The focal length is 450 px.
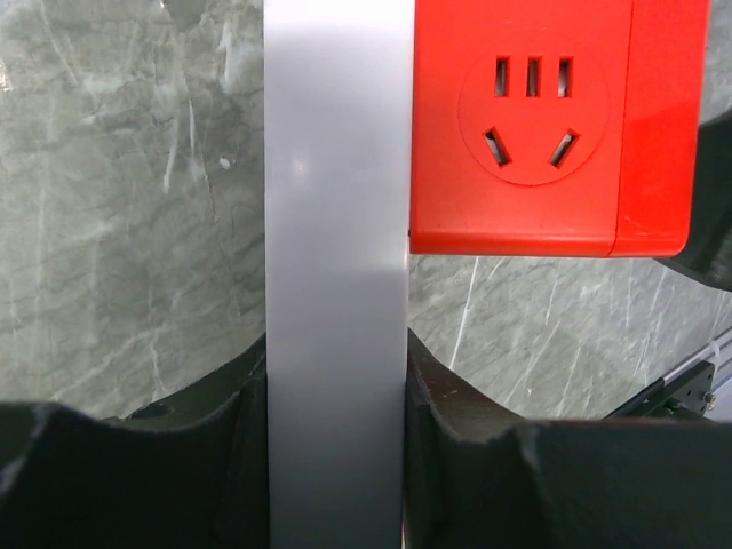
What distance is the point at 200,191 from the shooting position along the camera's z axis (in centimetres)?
15.9

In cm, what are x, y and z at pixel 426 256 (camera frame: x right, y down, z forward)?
(3.1, -1.0, 22.3)

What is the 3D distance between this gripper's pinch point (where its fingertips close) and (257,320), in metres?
0.05

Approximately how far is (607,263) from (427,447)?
294 millimetres

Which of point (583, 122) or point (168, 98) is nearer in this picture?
point (583, 122)

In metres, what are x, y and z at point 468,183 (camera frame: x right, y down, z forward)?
(0.021, -0.019, 0.090)

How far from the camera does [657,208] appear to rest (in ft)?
0.30

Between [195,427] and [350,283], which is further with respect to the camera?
[350,283]

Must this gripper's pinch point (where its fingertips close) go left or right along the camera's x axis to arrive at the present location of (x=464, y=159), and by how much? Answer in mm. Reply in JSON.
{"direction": "right", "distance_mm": 26}

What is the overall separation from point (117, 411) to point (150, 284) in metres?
0.05

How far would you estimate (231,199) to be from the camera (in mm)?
165

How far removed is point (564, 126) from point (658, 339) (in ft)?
1.24

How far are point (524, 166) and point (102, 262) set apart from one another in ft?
0.44

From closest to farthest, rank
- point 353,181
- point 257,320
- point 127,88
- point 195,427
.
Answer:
point 195,427 < point 353,181 < point 127,88 < point 257,320

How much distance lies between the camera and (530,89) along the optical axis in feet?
0.30

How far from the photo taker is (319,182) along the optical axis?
0.283ft

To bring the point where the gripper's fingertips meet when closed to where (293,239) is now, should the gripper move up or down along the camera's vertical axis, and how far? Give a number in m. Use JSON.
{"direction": "up", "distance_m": 0.025}

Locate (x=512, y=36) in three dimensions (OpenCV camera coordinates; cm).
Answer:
(3.0, -4.9, 8.9)

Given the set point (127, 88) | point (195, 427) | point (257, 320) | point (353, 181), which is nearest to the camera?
point (195, 427)

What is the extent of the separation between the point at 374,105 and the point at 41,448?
7.4 centimetres

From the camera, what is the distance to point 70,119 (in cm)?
13.4

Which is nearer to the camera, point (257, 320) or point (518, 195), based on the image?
point (518, 195)

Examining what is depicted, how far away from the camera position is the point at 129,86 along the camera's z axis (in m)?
0.14

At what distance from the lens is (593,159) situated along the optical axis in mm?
91

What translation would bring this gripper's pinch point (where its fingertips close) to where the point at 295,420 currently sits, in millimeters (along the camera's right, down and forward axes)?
(-8, 12, -56)

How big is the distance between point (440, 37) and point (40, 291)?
14.0 cm

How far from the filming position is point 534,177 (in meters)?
0.09
